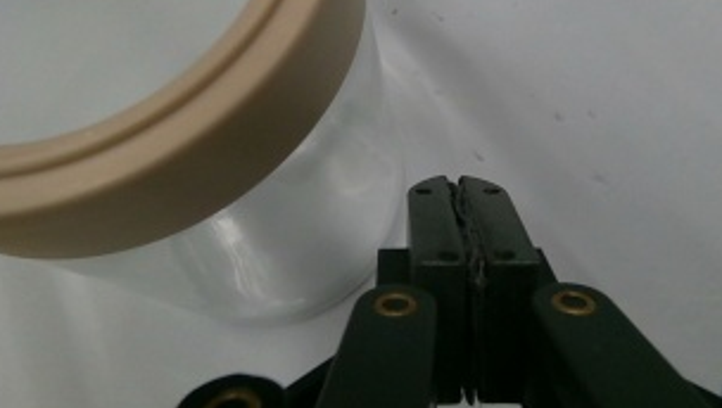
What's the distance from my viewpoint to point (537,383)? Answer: Somewhere near 0.070 m.
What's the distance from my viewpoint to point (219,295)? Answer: Somewhere near 0.152 m.
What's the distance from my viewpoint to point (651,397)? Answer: Somewhere near 0.051 m.
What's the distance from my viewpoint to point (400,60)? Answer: Somewhere near 0.171 m.
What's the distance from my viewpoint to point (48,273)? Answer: Somewhere near 0.166 m.
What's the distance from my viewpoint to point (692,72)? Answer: Somewhere near 0.151 m.
